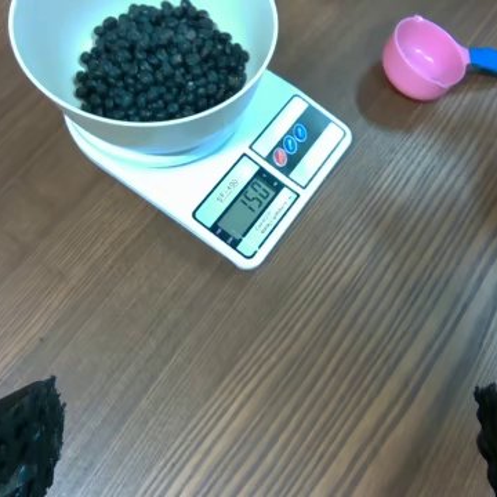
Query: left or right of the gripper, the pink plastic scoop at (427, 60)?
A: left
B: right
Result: B
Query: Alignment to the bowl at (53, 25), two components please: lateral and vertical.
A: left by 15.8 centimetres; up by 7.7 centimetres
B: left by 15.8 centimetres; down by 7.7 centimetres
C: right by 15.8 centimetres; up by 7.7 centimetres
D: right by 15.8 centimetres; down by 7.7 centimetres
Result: A
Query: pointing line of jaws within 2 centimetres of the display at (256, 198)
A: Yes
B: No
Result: B
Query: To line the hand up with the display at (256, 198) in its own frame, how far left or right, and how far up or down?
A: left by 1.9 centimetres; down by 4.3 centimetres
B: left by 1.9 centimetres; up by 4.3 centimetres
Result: A
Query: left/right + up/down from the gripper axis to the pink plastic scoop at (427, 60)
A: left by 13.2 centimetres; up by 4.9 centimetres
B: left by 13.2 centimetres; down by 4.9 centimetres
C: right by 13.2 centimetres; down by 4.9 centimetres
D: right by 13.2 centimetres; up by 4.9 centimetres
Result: D
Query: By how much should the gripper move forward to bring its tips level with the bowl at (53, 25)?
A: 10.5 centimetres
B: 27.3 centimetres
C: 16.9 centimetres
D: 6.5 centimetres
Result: B
